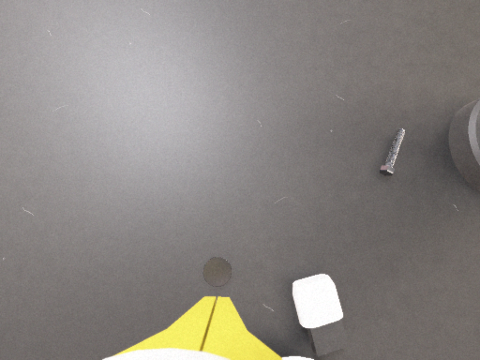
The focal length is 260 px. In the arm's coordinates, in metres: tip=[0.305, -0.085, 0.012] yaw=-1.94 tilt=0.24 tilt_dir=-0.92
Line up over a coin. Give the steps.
Coin: at (217, 271)
Where the gripper would land: (213, 275)
Error right in the picture ≈ 0.002 m
Error up in the picture ≈ 0.003 m
Picture right, in the arm's axes = (cos(yaw), sin(yaw)) = (cos(-1.94), sin(-1.94)) = (-0.361, -0.933)
Picture up, in the arm's axes = (-sin(yaw), cos(yaw)) = (0.933, -0.361)
Move = error right · picture right + error up · picture up = 0.002 · (-0.361, -0.933) + 0.003 · (0.933, -0.361) = (0.002, -0.003) m
New position = tip + move = (0.305, -0.085) + (0.002, -0.003) = (0.307, -0.088) m
Distance to move = √(0.002² + (-0.003)²) = 0.004 m
Lined up to begin with (within 0.02 m)? 0.004 < 0.02, so yes
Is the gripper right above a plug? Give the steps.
Plug: at (320, 313)
Where the gripper would land: (213, 275)
Error right in the picture ≈ 0.068 m
Error up in the picture ≈ -0.020 m
Picture right, in the arm's axes = (cos(yaw), sin(yaw)) = (cos(-1.94), sin(-1.94)) = (-0.361, -0.933)
Picture up, in the arm's axes = (-sin(yaw), cos(yaw)) = (0.933, -0.361)
Move = error right · picture right + error up · picture up = 0.068 · (-0.361, -0.933) + (-0.020) · (0.933, -0.361) = (-0.043, -0.056) m
New position = tip + move = (0.305, -0.085) + (-0.043, -0.056) = (0.262, -0.141) m
Distance to move = √((-0.043)² + (-0.056)²) = 0.071 m
Lined up (within 0.02 m)? 0.071 ≥ 0.02, so no
